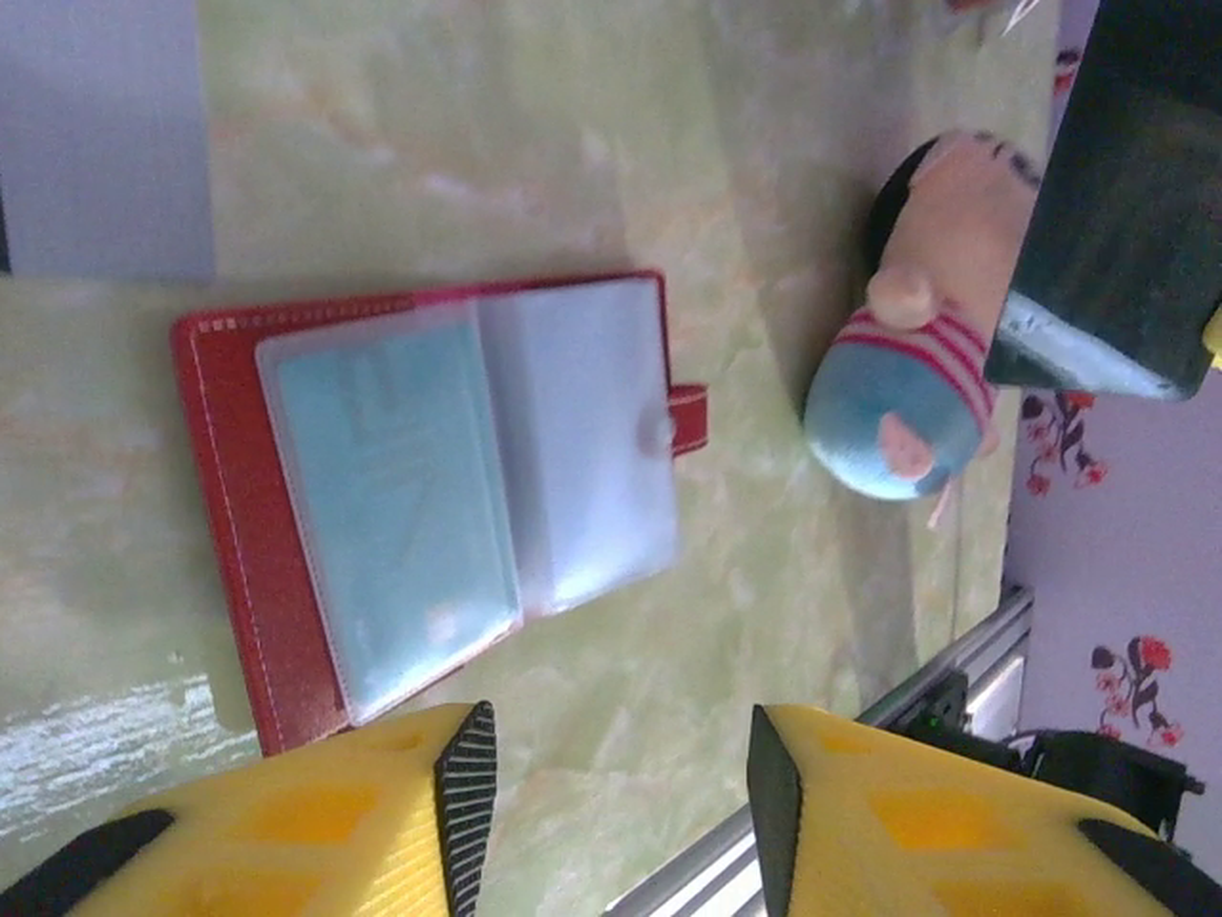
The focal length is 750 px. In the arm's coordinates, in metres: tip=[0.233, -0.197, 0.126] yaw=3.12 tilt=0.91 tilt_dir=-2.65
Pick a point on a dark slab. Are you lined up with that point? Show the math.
Dark slab: pixel (1127, 191)
Going straight down, the gripper lands at: (281, 558)
Error right in the image ≈ 0.130 m
Error up in the image ≈ 0.081 m
Image right, in the arm's axes = (cos(yaw), sin(yaw)) = (cos(3.12), sin(3.12)) = (-1.000, 0.022)
Image up, in the arm's axes = (-sin(yaw), cos(yaw)) = (-0.022, -1.000)
Move = error right × image right + error up × image up = 0.130 × (-1.000, 0.022) + 0.081 × (-0.022, -1.000) = (-0.132, -0.078) m
Target = tip + move = (0.233, -0.197) + (-0.132, -0.078) = (0.101, -0.275) m
Length of the move = √((-0.132)² + (-0.078)²) = 0.153 m
Lined up (within 0.02 m)? 0.153 ≥ 0.02, so no
